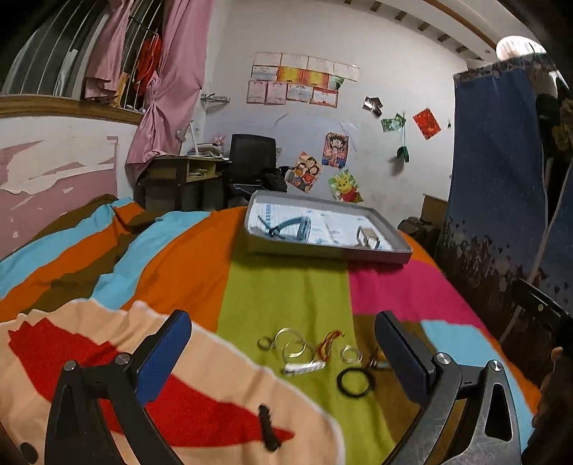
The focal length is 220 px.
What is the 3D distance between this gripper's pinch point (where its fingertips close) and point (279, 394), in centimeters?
14.6

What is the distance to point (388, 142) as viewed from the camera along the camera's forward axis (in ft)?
6.50

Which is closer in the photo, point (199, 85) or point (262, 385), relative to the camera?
point (262, 385)

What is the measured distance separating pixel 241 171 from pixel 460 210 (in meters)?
1.70

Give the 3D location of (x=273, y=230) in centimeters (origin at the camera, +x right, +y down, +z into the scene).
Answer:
(-1.8, -3.6, 41.3)

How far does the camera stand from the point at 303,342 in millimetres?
292

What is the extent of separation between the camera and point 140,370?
0.189ft

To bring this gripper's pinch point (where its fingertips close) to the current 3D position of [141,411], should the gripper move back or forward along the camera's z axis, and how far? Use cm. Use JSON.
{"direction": "back", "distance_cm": 9.0}

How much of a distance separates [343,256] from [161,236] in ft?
1.35

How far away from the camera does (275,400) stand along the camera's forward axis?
196 millimetres

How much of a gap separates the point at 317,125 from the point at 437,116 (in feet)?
5.12

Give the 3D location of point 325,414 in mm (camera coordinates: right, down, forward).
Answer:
(44, 174, 181)

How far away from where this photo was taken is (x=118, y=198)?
37.54 inches

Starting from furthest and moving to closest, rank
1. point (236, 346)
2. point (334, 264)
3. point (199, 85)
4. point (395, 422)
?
point (199, 85) > point (334, 264) > point (236, 346) > point (395, 422)

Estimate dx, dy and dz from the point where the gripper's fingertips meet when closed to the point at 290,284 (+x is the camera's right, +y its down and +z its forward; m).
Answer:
(0.012, 0.024, 0.233)

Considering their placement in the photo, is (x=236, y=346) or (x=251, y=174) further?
(x=251, y=174)

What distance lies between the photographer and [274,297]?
34.4 centimetres

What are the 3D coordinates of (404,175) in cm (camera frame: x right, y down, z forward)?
(135.0, -83.0, 209.4)

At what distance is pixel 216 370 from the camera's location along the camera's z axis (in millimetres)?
216

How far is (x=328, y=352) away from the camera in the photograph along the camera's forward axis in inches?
10.97

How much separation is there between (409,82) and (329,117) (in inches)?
46.64

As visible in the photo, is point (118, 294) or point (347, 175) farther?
point (347, 175)

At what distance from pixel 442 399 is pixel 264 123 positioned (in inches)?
92.27

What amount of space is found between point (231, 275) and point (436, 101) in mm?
3017

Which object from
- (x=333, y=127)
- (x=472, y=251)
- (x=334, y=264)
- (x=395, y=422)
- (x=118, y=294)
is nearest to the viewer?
(x=395, y=422)

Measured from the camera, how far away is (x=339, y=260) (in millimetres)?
409

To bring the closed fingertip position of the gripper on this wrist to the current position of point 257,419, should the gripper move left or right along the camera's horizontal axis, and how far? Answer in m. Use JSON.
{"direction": "left", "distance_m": 0.024}
